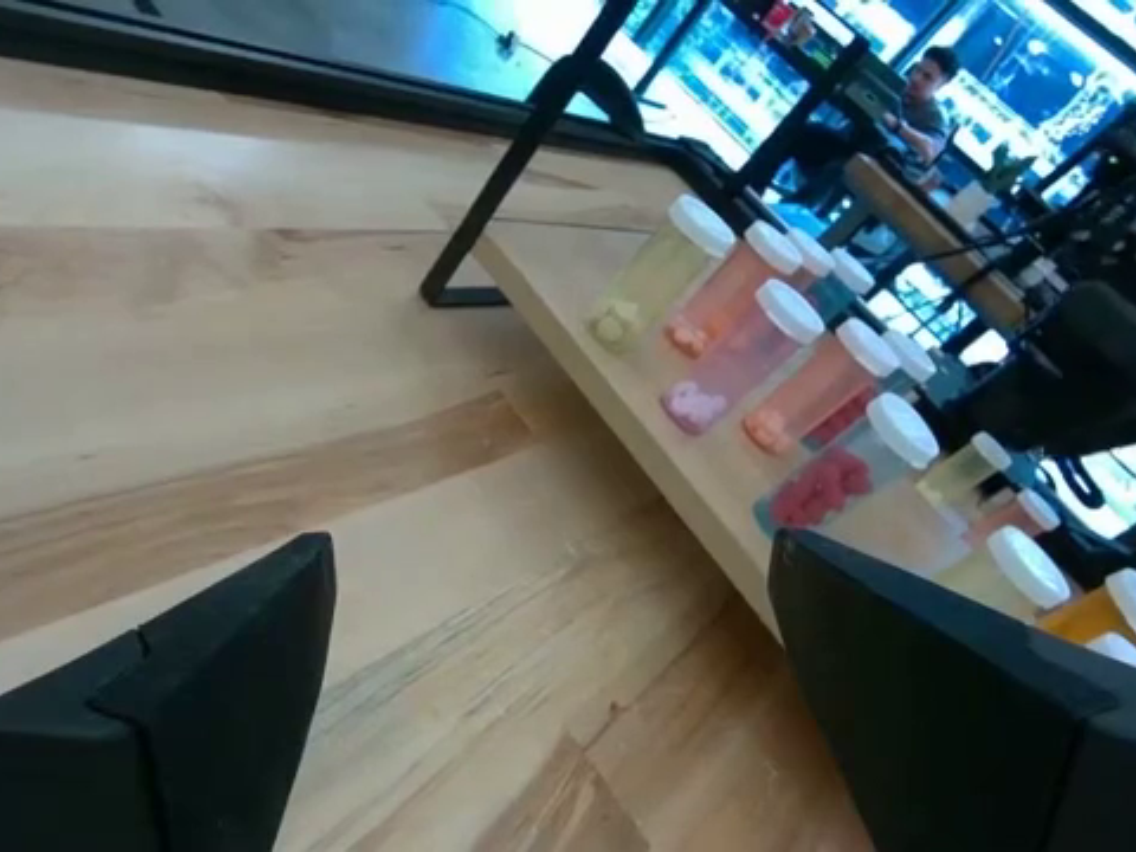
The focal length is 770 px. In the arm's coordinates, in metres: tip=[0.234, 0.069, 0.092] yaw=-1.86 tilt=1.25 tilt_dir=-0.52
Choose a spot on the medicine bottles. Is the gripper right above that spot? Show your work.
Medicine bottles: at (758, 356)
Spot straight below the gripper: (262, 815)
Offset right in the picture ≈ 0.120 m
Offset up in the picture ≈ 0.158 m
Picture right, in the arm's axes = (cos(yaw), sin(yaw)) = (cos(-1.86), sin(-1.86)) = (-0.285, -0.958)
Picture up, in the arm's axes = (-sin(yaw), cos(yaw)) = (0.958, -0.285)
Move = offset right × picture right + offset up × picture up = 0.120 × (-0.285, -0.958) + 0.158 × (0.958, -0.285) = (0.117, -0.160) m
New position = tip + move = (0.234, 0.069) + (0.117, -0.160) = (0.351, -0.091) m
Distance to move = √(0.117² + (-0.160)²) = 0.198 m
Lined up (within 0.02 m)? 0.198 ≥ 0.02, so no
